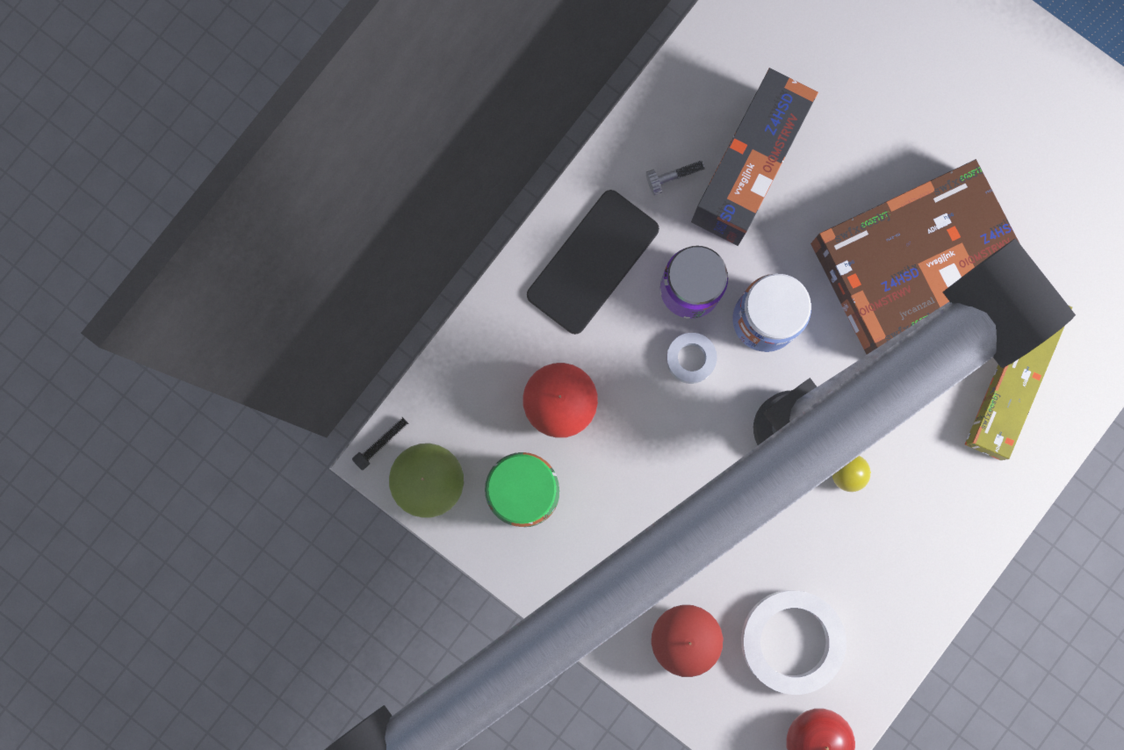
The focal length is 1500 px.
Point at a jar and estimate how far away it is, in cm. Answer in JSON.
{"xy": [694, 282], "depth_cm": 162.0}
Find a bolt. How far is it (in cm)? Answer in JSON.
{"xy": [372, 450], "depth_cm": 168.2}
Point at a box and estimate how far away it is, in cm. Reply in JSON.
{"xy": [911, 251], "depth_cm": 165.8}
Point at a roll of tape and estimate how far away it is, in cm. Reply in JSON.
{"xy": [831, 650], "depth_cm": 164.9}
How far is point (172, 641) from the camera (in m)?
2.420
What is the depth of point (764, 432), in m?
1.663
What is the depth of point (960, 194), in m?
1.665
